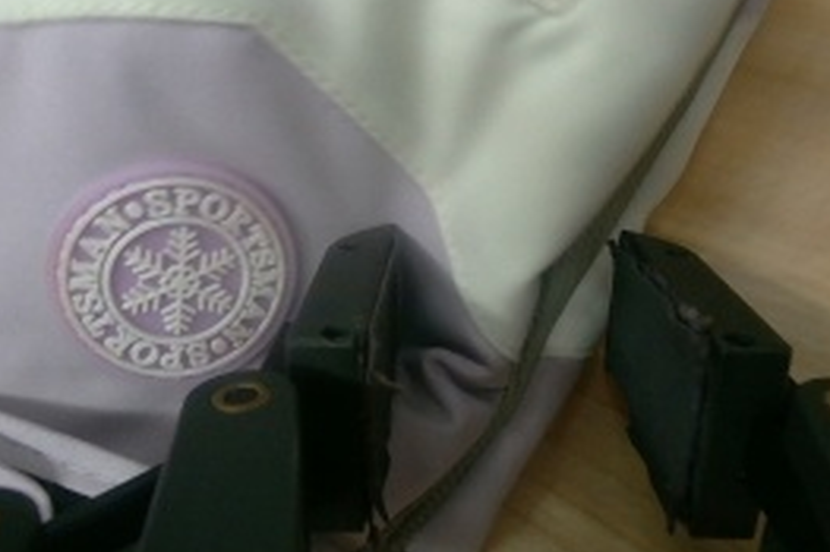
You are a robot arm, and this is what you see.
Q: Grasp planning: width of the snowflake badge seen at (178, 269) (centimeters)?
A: 3.2 centimeters
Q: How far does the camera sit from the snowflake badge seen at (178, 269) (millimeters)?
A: 93 millimeters
